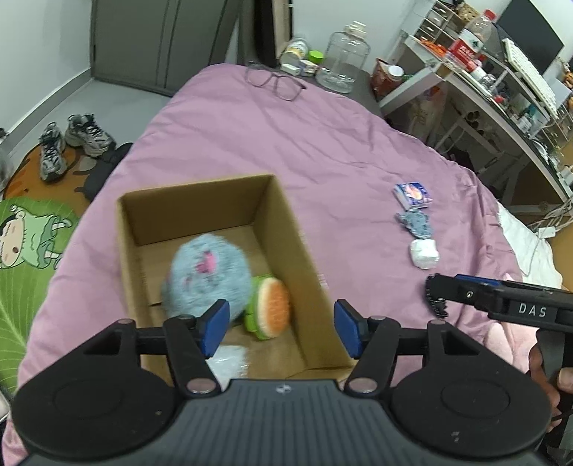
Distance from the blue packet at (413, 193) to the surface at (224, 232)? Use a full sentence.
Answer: distance from the surface at (224, 232) to the blue packet at (413, 193) is roughly 36.1cm
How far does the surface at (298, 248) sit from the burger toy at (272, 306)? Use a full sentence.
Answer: The estimated distance from the surface at (298, 248) to the burger toy at (272, 306) is 6.1cm.
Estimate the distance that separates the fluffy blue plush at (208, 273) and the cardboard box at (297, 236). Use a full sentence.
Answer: From the fluffy blue plush at (208, 273) to the cardboard box at (297, 236) it is 8.8cm.
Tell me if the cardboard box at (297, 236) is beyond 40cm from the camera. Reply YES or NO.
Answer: NO
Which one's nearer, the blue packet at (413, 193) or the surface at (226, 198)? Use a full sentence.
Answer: Between the blue packet at (413, 193) and the surface at (226, 198), the one that comes first in depth is the surface at (226, 198).
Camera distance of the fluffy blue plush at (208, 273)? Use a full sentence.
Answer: The scene depth at the fluffy blue plush at (208, 273) is 22.9cm.
